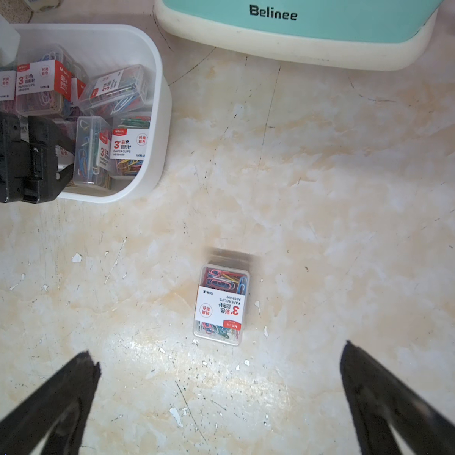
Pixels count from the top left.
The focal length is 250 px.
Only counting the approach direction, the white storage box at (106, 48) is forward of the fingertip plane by 26.2 centimeters.
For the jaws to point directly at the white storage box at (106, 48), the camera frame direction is up.
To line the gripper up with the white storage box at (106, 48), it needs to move 12.4 centimeters to the left.
